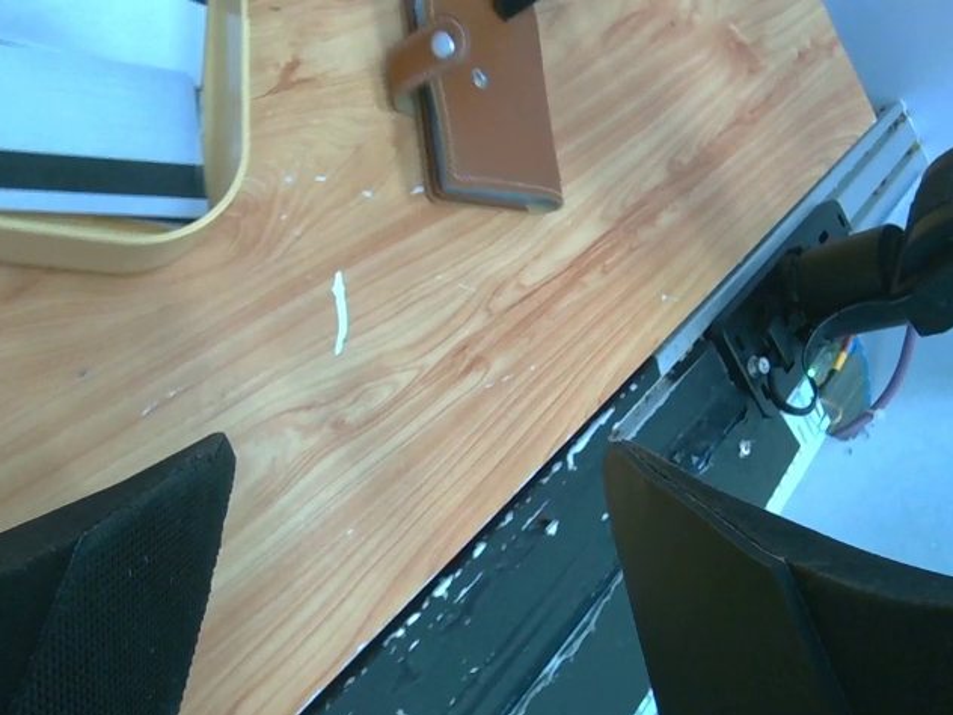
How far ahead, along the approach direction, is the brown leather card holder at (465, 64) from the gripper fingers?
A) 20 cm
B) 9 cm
A

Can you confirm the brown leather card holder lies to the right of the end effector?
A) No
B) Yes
B

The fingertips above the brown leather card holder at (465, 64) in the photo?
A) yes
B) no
B

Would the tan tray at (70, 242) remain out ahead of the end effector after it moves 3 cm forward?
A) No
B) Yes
B

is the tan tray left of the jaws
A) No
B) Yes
B

